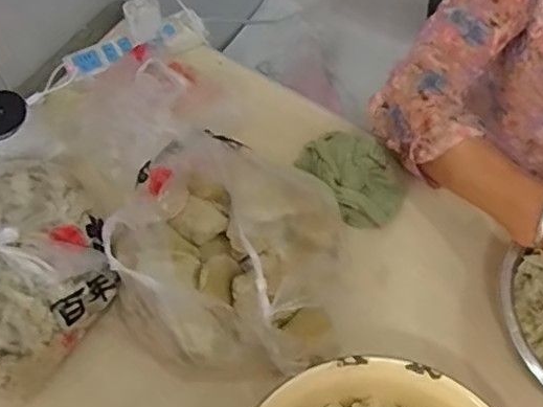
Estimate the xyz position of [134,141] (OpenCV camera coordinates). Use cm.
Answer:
(-16.1, -7.2, 68.6)

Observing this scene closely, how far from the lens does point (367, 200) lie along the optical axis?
0.706 meters

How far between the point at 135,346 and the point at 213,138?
0.241m

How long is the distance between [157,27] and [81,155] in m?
0.239

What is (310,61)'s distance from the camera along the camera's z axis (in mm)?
1111

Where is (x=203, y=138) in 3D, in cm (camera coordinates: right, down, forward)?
(-7.4, -7.1, 64.1)

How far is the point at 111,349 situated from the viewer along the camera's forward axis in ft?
2.084

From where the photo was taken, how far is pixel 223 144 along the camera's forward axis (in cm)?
64.8

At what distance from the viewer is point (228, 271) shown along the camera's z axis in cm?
60.4

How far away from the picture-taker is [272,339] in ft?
1.853

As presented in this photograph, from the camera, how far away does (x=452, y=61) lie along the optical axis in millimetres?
710

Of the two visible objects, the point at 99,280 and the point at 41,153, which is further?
the point at 41,153

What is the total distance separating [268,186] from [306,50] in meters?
0.544

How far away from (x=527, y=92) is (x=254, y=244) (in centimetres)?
49.4

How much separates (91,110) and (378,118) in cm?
35.0

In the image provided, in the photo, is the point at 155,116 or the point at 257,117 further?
the point at 257,117

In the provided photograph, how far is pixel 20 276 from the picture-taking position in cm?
58.1

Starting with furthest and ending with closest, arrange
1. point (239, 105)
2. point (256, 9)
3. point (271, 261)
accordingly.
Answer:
point (256, 9), point (239, 105), point (271, 261)

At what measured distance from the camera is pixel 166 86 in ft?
2.307

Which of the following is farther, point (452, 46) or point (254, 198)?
point (452, 46)

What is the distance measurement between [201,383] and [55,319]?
0.166 meters

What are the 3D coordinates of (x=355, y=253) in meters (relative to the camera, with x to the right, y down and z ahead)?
(0.095, 0.057, 0.682)

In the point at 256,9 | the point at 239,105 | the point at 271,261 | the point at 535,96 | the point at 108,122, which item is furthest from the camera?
the point at 256,9
